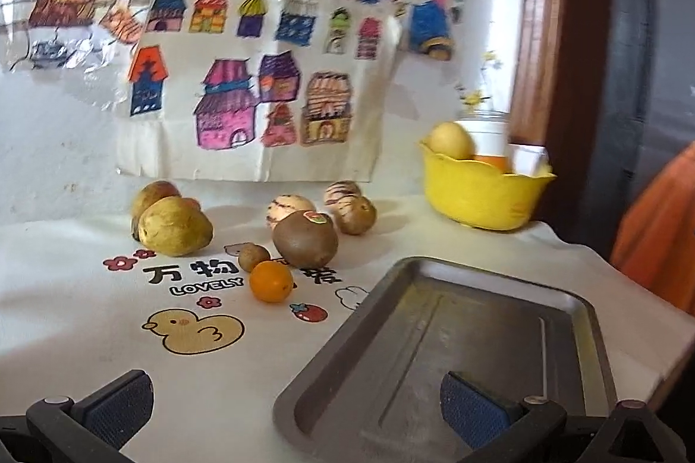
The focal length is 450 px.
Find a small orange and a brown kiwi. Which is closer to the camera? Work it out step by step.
Small orange: pixel (273, 282), depth ≈ 34.3 cm
Brown kiwi: pixel (306, 236), depth ≈ 39.7 cm
Compare the depths: 34.3 < 39.7
Closer: small orange
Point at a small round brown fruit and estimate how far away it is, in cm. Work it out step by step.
Position in the image: (355, 215)
Opposite edges: (355, 196), (355, 235)
Size in pixels = 235 - 196 = 39 px
Actual size ≈ 4.4 cm
Depth = focal length * actual size / size in pixels = 450 * 4.4 / 39 = 50.8 cm
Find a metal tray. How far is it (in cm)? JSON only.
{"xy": [362, 408], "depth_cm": 25.0}
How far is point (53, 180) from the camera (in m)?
0.441
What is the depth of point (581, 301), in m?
0.363
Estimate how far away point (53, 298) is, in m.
0.315
